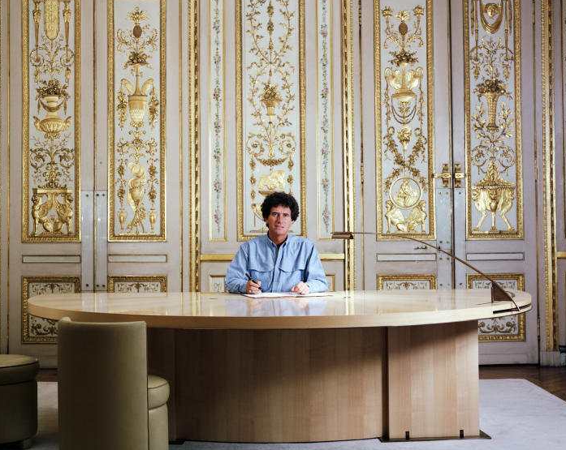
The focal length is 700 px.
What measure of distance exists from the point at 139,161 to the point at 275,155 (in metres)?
1.17

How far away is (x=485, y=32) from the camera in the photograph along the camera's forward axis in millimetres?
6035

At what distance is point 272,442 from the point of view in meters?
3.47

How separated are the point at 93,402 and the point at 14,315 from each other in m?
3.42

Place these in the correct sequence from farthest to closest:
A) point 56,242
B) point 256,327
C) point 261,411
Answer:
point 56,242 > point 261,411 > point 256,327

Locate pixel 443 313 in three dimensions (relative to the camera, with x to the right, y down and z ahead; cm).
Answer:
(73, 41, 322)

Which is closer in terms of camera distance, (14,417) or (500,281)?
(14,417)

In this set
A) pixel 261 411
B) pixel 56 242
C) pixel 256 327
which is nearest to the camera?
pixel 256 327

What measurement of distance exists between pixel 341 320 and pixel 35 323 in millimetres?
3728

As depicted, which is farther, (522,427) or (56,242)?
(56,242)

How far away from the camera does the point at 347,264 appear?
5949 mm

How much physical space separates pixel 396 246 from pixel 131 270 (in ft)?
7.46

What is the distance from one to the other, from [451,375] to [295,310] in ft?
3.29

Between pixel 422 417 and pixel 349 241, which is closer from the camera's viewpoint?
pixel 422 417

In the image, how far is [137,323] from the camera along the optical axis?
2.80 m

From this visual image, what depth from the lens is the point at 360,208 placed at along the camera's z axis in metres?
5.98

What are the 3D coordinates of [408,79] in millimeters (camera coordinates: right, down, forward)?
(1074, -1242, 6015)

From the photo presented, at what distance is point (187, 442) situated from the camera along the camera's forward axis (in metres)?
3.58

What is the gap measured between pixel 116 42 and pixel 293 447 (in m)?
3.88

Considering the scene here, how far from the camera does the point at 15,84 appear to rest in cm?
586

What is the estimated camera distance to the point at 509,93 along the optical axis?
6.03 metres

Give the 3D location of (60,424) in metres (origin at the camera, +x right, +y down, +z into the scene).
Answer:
(-0.92, 0.83, 2.85)

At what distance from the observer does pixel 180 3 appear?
5961mm
